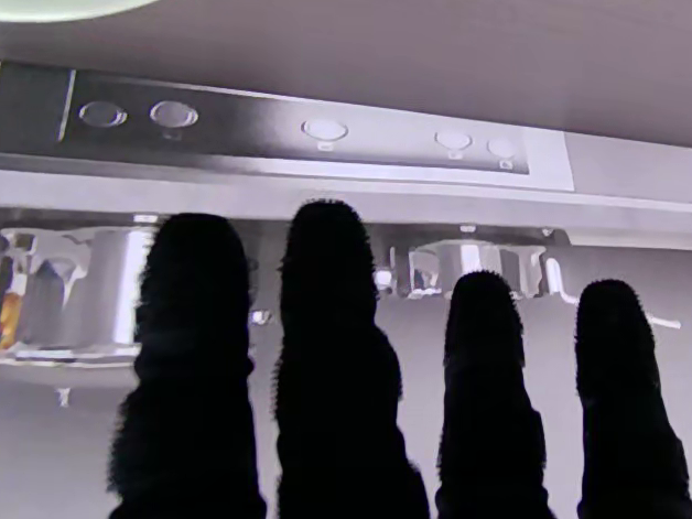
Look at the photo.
[request] i need the depth for the surface at 294,49
Give it in mm.
[reply] 370
[request] Work out how far the surface at 595,234 is from the camera's viewpoint. Give it in mm.
[reply] 466
[request] Would you say the surface at 656,134 is behind the surface at 28,125, depth-wise, from the camera's view?
[reply] yep
[request] Which one is less deep in the scene, the surface at 103,334 or the surface at 670,336?
[reply] surface at 103,334
